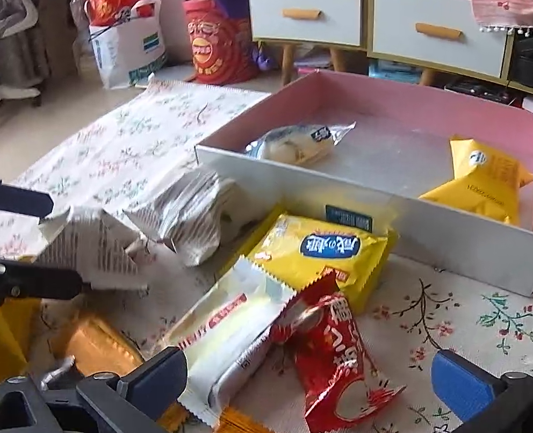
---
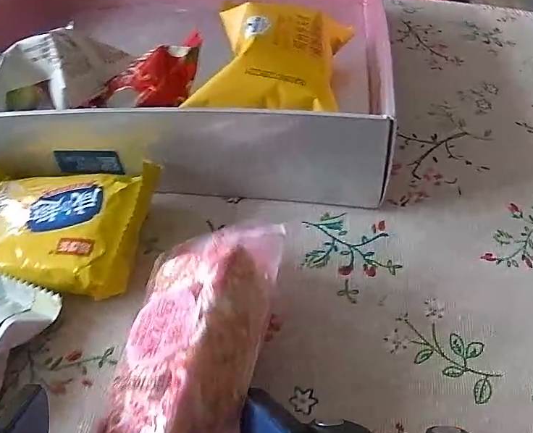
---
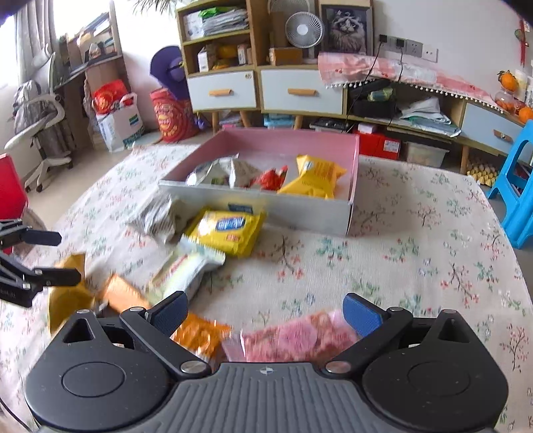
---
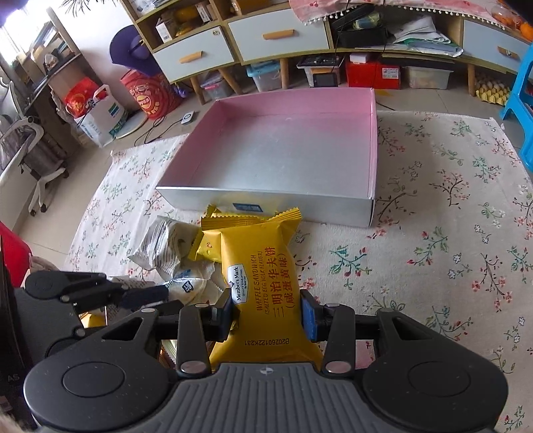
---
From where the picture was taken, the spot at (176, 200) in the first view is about 255 mm away.
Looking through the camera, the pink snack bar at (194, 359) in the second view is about 126 mm away.
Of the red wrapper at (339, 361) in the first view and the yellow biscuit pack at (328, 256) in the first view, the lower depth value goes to the red wrapper.
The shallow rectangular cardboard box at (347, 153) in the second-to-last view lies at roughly 385 mm from the camera.
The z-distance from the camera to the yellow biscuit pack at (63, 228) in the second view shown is 192 mm.
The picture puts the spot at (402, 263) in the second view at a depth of 206 mm.
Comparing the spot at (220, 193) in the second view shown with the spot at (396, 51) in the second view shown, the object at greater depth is the spot at (396, 51) in the second view shown.
